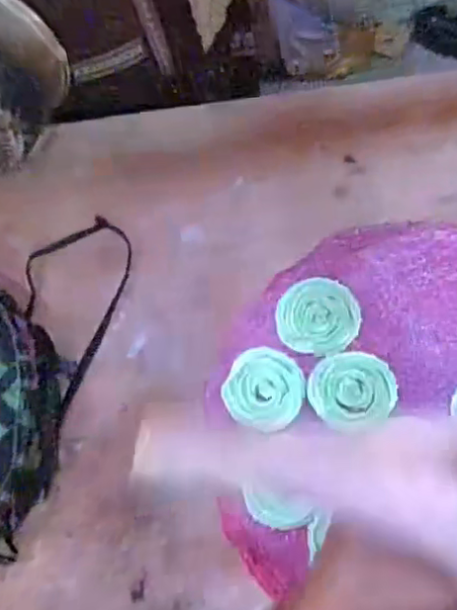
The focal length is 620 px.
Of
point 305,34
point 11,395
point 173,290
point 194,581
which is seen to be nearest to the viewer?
point 194,581

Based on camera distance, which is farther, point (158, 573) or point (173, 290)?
point (173, 290)

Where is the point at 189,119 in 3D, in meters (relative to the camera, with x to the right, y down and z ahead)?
(-0.038, -0.194, 0.662)

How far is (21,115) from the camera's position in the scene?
0.69 m

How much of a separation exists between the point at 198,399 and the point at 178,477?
0.230ft

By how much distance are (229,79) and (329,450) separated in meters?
0.47

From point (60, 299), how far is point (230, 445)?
23.5 centimetres

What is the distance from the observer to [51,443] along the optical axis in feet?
1.86

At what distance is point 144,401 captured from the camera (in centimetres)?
58.0

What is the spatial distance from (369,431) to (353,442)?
17 millimetres

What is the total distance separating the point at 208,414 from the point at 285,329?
0.10 m

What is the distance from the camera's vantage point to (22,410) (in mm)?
573

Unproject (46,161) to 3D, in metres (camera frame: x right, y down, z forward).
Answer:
(-0.193, -0.156, 0.711)

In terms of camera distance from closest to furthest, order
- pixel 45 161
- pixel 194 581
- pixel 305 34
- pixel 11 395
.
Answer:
pixel 194 581 < pixel 11 395 < pixel 45 161 < pixel 305 34

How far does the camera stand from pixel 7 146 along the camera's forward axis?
701mm

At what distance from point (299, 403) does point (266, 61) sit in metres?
0.49

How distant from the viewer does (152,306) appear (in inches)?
24.95

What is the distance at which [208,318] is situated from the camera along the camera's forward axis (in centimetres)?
60.8

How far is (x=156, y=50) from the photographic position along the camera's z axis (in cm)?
71.2

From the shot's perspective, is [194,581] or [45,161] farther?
[45,161]

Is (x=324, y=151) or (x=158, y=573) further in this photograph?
(x=324, y=151)

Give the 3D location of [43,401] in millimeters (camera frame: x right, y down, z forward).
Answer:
(-162, 87, 581)

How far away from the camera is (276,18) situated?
798 mm
